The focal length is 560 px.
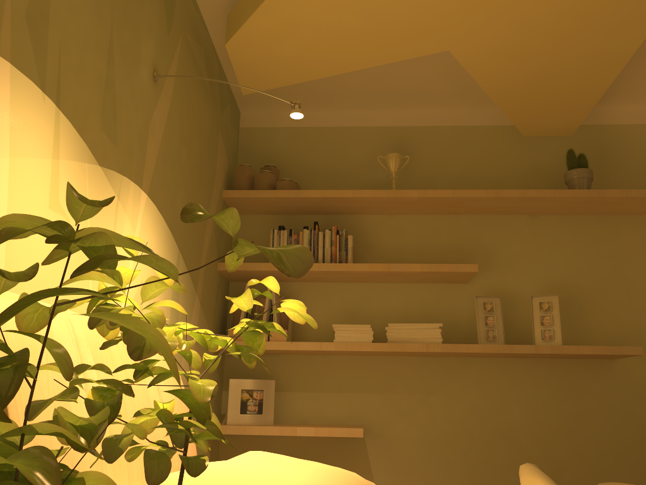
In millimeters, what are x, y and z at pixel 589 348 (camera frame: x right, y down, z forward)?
(1280, 507, 2686)

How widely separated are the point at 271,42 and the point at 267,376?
1703 mm

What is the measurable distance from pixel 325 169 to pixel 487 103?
3.39 ft

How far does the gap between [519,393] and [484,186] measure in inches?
45.7

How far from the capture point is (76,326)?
1.26 m

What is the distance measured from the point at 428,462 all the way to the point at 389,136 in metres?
1.84

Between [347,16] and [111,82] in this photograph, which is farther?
[347,16]

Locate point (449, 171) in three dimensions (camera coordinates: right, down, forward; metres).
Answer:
(0.74, -0.42, 3.29)

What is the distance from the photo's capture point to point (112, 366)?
1366 millimetres

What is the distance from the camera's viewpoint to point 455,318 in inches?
120

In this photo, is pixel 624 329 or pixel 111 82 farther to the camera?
pixel 624 329

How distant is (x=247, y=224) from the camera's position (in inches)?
128

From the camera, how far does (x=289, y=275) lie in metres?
0.33

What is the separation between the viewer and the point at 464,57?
2.45 metres

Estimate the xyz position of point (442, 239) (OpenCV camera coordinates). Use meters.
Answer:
(0.68, -0.02, 3.18)

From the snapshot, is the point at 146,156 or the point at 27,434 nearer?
the point at 27,434

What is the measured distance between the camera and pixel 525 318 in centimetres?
303

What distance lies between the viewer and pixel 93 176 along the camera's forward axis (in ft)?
4.95

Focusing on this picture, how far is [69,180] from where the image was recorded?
1385mm

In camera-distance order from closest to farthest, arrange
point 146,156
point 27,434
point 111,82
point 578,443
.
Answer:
point 27,434
point 111,82
point 146,156
point 578,443

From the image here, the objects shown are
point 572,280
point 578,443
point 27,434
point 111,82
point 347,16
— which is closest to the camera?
point 27,434

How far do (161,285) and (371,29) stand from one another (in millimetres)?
1860

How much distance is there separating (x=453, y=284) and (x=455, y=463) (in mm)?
931
